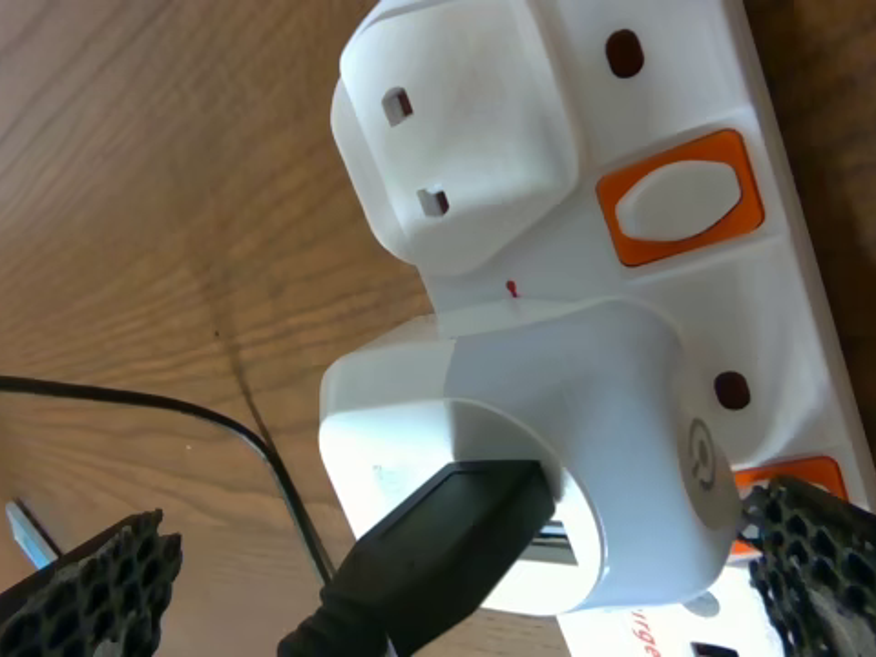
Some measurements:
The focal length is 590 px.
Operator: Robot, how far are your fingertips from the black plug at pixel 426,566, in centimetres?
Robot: approx. 3.6 cm
